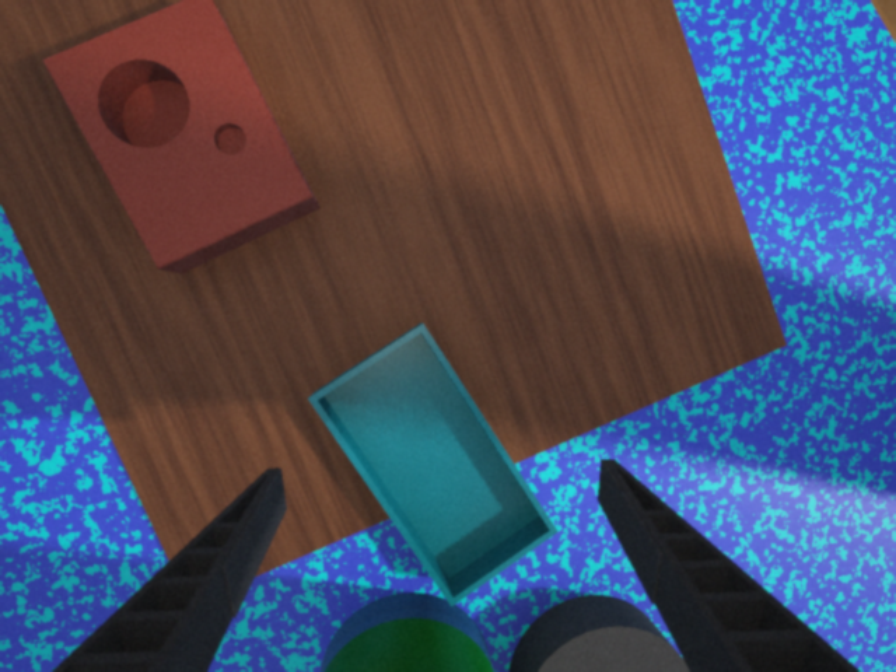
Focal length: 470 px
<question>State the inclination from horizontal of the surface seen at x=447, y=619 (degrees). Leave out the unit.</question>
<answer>89</answer>
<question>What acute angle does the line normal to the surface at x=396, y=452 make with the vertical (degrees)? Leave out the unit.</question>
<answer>0</answer>
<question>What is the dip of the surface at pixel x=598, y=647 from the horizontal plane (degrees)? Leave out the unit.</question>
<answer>0</answer>
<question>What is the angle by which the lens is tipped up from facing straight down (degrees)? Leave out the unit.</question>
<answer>7</answer>
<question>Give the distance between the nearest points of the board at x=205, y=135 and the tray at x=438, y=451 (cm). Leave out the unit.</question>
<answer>5</answer>
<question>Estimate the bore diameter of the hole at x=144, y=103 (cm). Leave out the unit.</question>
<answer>3</answer>
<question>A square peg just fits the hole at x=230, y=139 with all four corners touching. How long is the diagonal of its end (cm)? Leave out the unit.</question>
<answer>1</answer>
